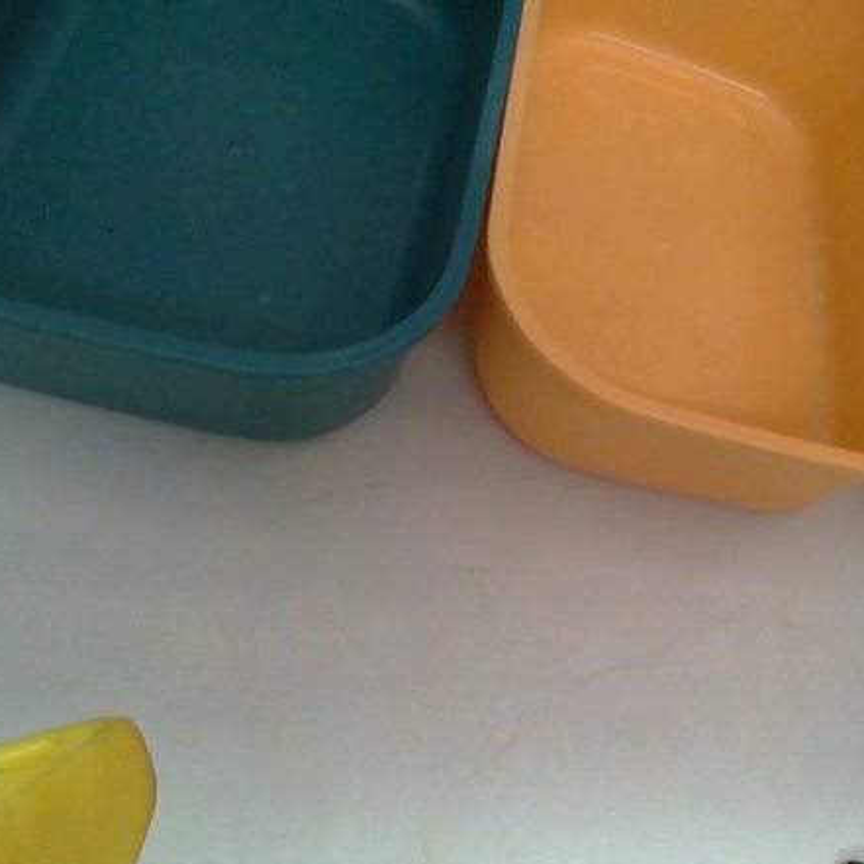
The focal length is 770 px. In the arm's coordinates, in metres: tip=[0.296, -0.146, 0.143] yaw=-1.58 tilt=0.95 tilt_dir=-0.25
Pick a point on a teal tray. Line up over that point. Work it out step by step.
Teal tray: pixel (189, 214)
Where the gripper would land: (381, 806)
Error right in the picture ≈ -0.080 m
Error up in the picture ≈ 0.178 m
Picture right, in the arm's axes = (cos(yaw), sin(yaw)) = (cos(-1.58), sin(-1.58)) = (-0.009, -1.000)
Picture up, in the arm's axes = (-sin(yaw), cos(yaw)) = (1.000, -0.009)
Move = error right × picture right + error up × picture up = -0.080 × (-0.009, -1.000) + 0.178 × (1.000, -0.009) = (0.179, 0.078) m
Goal = tip + move = (0.296, -0.146) + (0.179, 0.078) = (0.475, -0.068) m
Distance to move = √(0.179² + 0.078²) = 0.195 m
Lined up before moving (within 0.02 m)? 0.195 ≥ 0.02, so no
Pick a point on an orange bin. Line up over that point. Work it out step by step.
Orange bin: pixel (731, 318)
Where the gripper would land: (381, 806)
Error right in the picture ≈ 0.122 m
Error up in the picture ≈ 0.178 m
Picture right, in the arm's axes = (cos(yaw), sin(yaw)) = (cos(-1.58), sin(-1.58)) = (-0.009, -1.000)
Picture up, in the arm's axes = (-sin(yaw), cos(yaw)) = (1.000, -0.009)
Move = error right × picture right + error up × picture up = 0.122 × (-0.009, -1.000) + 0.178 × (1.000, -0.009) = (0.177, -0.124) m
Goal = tip + move = (0.296, -0.146) + (0.177, -0.124) = (0.473, -0.270) m
Distance to move = √(0.177² + (-0.124)²) = 0.216 m
Lined up before moving (within 0.02 m)? 0.216 ≥ 0.02, so no
